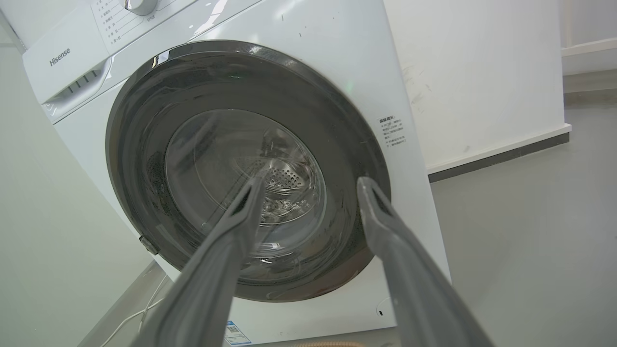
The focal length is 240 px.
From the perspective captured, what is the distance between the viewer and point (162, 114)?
0.367 metres

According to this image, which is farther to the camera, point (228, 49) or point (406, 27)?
point (406, 27)

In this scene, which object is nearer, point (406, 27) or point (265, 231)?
point (265, 231)

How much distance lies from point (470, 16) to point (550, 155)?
53.3 centimetres

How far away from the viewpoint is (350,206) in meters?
0.369

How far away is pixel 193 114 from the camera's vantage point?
37.0cm

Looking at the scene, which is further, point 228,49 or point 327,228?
point 327,228

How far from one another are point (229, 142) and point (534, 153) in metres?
0.997

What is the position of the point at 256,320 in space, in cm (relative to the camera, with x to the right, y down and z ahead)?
(-13.7, 41.3, 64.8)

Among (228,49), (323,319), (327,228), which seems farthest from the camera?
(323,319)

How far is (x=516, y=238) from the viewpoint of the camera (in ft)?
1.953

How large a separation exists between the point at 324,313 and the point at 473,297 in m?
0.353

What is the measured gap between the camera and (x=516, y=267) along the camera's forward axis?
54.1cm

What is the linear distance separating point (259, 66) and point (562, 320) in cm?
71.3

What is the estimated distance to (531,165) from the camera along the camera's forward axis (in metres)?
0.759

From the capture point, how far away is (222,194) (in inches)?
19.41

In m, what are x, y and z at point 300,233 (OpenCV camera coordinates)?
(-0.012, 0.123, 0.470)

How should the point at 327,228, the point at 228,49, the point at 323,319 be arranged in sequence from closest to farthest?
the point at 228,49 → the point at 327,228 → the point at 323,319

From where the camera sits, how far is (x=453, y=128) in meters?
0.786

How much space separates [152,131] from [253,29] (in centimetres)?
23.0

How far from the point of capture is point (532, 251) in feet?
1.808

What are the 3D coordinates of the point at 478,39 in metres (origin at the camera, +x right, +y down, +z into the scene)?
(0.493, -0.376, 0.658)

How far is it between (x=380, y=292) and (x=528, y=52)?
0.778 metres
